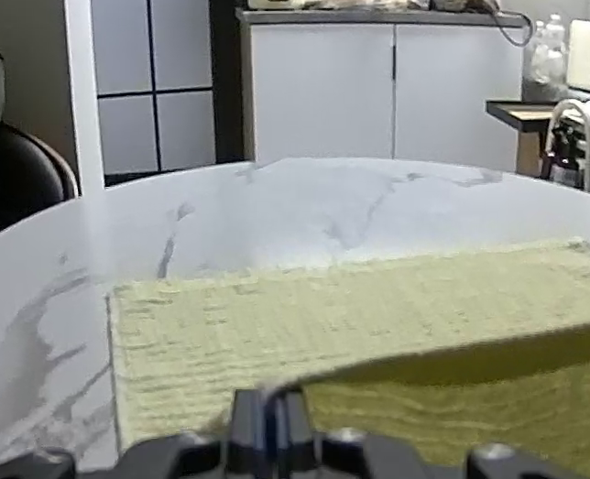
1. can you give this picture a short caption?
gripper folding a yellow cloth
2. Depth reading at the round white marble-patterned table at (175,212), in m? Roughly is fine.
0.6 metres
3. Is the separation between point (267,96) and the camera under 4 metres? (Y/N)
Y
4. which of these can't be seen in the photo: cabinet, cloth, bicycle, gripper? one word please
bicycle
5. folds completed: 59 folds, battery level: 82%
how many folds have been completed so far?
59 folds
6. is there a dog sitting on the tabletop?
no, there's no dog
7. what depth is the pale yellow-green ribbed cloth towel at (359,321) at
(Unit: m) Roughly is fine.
0.4 metres
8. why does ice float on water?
ice floats because water expands as it freezes, making it less dense than liquid water.
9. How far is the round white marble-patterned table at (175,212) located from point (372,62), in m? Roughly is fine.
1.8 metres
